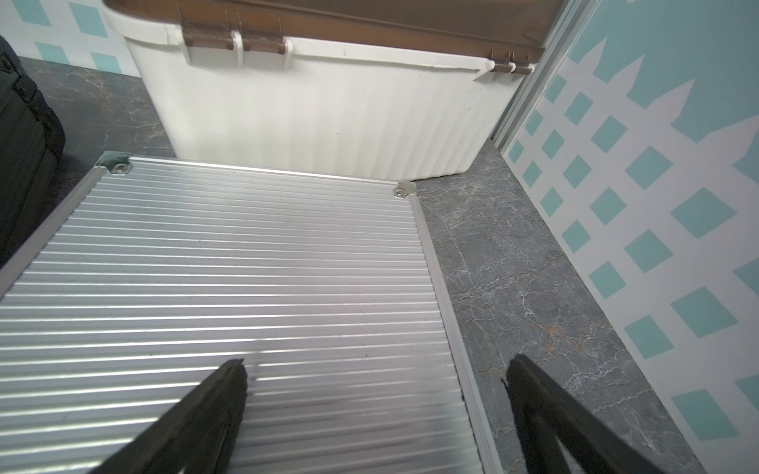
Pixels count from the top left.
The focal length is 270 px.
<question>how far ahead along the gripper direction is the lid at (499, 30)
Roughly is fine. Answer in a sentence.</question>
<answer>To be level with the lid at (499, 30), the gripper must still advance 21 cm.</answer>
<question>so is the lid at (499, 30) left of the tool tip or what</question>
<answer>no</answer>
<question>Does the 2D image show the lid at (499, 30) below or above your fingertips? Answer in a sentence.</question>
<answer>The lid at (499, 30) appears above the fingertips in the 2D image.</answer>
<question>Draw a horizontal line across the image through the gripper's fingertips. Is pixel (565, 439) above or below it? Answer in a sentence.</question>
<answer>Pixel (565, 439) appears below the gripper's fingertips in the image.</answer>
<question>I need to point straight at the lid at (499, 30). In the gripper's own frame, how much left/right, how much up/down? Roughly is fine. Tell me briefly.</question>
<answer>The gripper should go 10 cm right and 13 cm up.</answer>
